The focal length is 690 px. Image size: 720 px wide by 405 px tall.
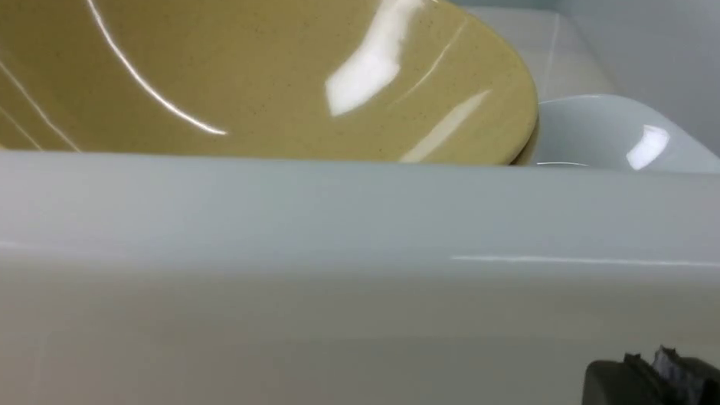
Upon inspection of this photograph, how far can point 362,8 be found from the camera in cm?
37.2

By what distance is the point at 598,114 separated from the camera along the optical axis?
386 mm

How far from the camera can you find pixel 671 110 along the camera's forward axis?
17.11 inches

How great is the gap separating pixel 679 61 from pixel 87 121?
1.122 feet

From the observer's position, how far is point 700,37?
40.9 cm

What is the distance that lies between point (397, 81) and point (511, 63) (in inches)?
2.62

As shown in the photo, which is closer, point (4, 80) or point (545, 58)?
point (4, 80)

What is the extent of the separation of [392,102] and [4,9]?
169 mm

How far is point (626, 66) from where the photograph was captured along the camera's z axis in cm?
49.9

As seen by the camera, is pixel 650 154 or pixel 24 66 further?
pixel 650 154

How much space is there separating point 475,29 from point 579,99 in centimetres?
9.3

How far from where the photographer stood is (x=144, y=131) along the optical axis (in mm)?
325

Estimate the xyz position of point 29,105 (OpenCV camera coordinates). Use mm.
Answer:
(-128, -37, 276)

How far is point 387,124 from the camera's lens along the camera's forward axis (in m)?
0.338

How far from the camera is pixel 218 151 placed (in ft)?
1.119

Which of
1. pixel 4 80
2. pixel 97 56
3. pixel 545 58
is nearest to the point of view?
pixel 4 80

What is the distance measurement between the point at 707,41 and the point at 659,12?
0.066 metres

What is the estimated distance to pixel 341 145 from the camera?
1.123ft

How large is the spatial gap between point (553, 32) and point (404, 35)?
0.293m

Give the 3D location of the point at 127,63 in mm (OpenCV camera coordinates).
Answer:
(-108, -65, 332)

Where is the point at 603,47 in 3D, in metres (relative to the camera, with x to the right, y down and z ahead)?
(0.190, -0.121, 0.539)

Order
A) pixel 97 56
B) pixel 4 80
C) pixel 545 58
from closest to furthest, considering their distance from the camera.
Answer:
pixel 4 80 → pixel 97 56 → pixel 545 58

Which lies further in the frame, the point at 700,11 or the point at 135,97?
the point at 700,11
